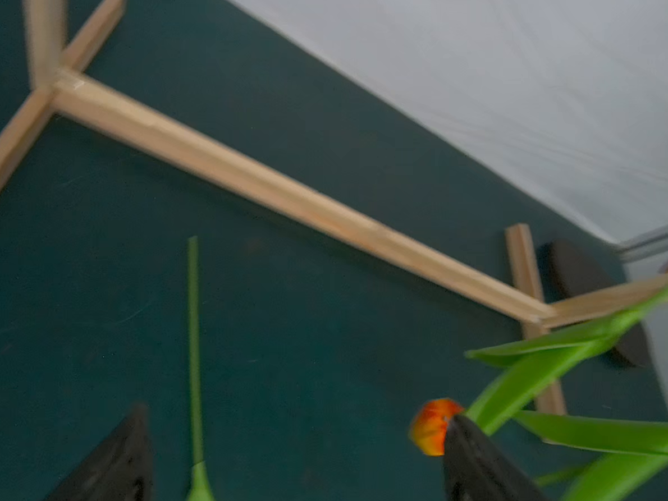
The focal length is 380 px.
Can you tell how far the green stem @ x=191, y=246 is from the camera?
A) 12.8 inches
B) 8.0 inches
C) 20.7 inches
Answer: A) 12.8 inches
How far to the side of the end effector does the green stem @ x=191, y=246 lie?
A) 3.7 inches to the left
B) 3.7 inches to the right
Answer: A) 3.7 inches to the left
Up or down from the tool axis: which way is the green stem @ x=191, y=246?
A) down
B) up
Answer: A) down
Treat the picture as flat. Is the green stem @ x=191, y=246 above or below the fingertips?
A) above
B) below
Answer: A) above
